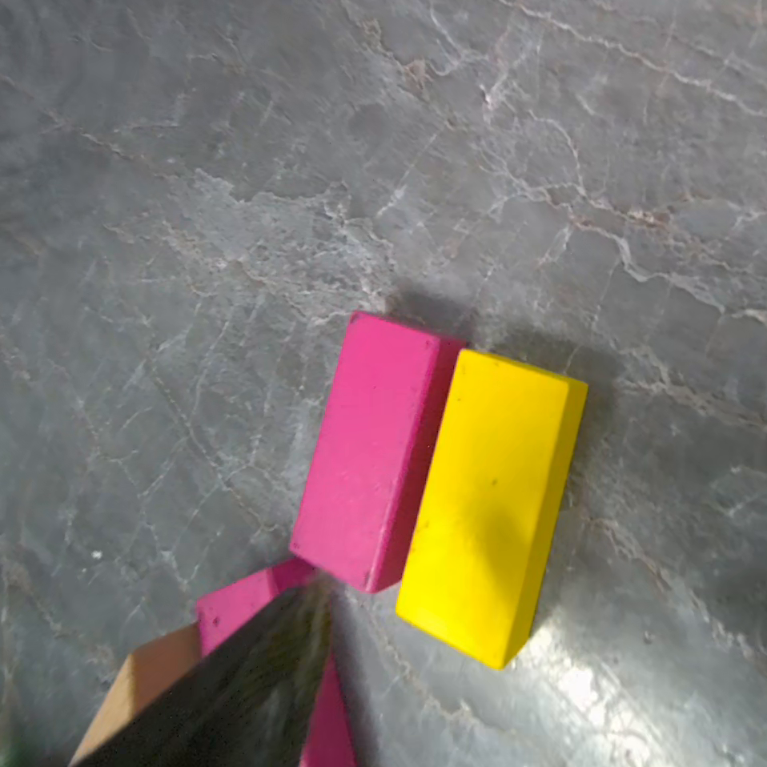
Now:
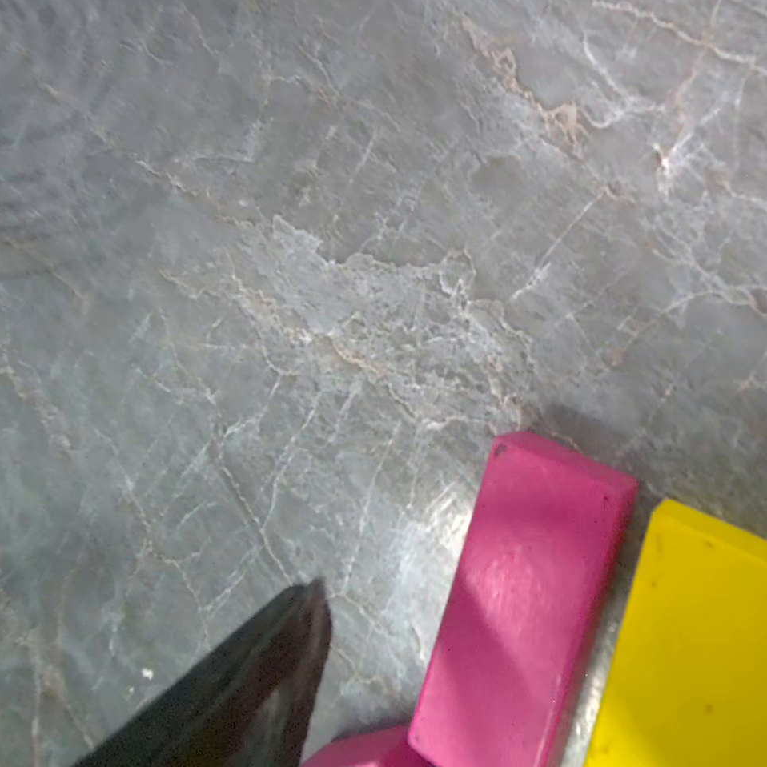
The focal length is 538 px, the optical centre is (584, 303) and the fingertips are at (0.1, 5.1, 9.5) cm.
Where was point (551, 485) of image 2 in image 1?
[389, 341]
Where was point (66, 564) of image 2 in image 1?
[27, 477]
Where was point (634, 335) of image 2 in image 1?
[466, 233]
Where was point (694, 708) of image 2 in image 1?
[484, 483]
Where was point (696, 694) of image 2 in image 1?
[486, 474]
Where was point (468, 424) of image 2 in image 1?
[345, 317]
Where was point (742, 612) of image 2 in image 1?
[517, 411]
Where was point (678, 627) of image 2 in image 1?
[475, 428]
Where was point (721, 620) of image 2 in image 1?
[504, 418]
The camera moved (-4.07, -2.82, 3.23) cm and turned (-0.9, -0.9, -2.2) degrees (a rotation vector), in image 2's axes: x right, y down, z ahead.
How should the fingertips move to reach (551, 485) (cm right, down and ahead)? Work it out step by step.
Match in image 1: (389, 341)
Lens distortion: small
With the camera's turn undone = (389, 341) rotated by (0.9, 0.9, 2.2) degrees = (398, 325)
Disparity in y = 325 - 485 = -160 px
Pixels from centre = 325 - 303 = 22 px
Depth = (focal length * move down - pixels from centre * move ahead) / disparity = (538 * (-2.82) - 22 * 3.23) / (-160) = (-1517.16 - 71.06) / (-160) = -1588.22 / (-160) = 9.9 cm
Right of the camera ~ -0.6 cm
Down from the camera ~ 3.1 cm
Offset = (right, down, depth) - fingertips = (-0.6, 3.1, 9.9) - (0.1, 5.1, 9.5) = (-0.7, -2.0, 0.4) cm
Would closing now pinch that exact spot? maybe
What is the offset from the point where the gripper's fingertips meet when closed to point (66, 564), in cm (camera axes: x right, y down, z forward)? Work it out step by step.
Match in image 1: (27, 477)
Lens distortion: small
With the camera's turn undone = (27, 477) rotated by (0.9, 0.9, 2.2) degrees = (41, 444)
Disparity in y = 444 - 564 = -120 px
Pixels from centre = 444 - 303 = 141 px
Depth = (focal length * move down - pixels from centre * move ahead) / disparity = (538 * (-2.82) - 141 * 3.23) / (-120) = (-1517.16 - 455.43) / (-120) = -1972.59 / (-120) = 16.4 cm
Right of the camera ~ -15.8 cm
Down from the camera ~ 7.5 cm
Offset = (right, down, depth) - fingertips = (-15.8, 7.5, 16.4) - (0.1, 5.1, 9.5) = (-15.9, 2.4, 6.9) cm
Would closing now pinch that exact spot? no
